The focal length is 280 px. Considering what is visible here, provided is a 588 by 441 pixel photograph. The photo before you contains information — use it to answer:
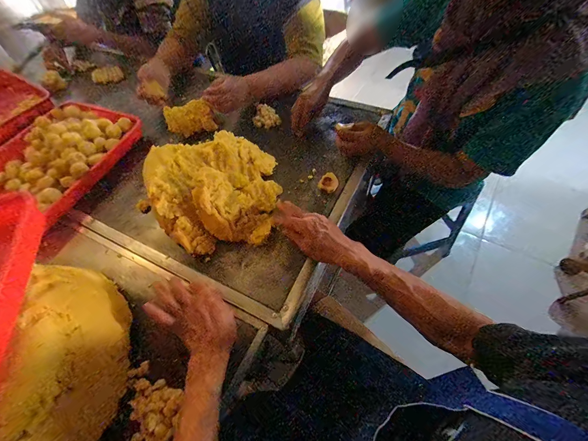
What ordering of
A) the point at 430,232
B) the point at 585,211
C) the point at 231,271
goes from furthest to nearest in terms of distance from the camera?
1. the point at 585,211
2. the point at 430,232
3. the point at 231,271

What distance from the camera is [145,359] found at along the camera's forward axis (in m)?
0.449

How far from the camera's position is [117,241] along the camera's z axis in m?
0.573

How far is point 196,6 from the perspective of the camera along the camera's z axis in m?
0.859

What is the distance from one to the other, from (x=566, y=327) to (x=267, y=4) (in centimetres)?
170.2

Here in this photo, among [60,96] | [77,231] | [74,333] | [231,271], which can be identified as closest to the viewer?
[74,333]

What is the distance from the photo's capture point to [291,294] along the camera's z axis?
0.484 m

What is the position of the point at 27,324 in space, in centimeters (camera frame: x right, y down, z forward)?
(-33.7, 13.1, 34.8)

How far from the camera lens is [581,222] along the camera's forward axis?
1.370 m

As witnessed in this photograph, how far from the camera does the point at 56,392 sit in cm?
33.9

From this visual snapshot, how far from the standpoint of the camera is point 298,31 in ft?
2.532

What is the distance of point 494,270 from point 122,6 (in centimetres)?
190.0

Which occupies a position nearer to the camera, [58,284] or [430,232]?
[58,284]

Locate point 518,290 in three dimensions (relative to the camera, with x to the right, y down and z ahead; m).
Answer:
(1.133, 0.352, 1.391)

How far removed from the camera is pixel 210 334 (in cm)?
42.3

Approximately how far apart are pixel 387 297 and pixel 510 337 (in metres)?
0.169

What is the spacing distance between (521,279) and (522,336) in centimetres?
126.5

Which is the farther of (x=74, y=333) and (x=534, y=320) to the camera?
(x=534, y=320)

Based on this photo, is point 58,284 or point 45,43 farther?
point 45,43

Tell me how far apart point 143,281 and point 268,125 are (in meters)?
0.465

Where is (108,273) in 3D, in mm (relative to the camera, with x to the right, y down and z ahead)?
(-357, 102, 530)

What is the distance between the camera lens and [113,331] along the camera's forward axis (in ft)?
1.401

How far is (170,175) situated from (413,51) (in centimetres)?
68.5
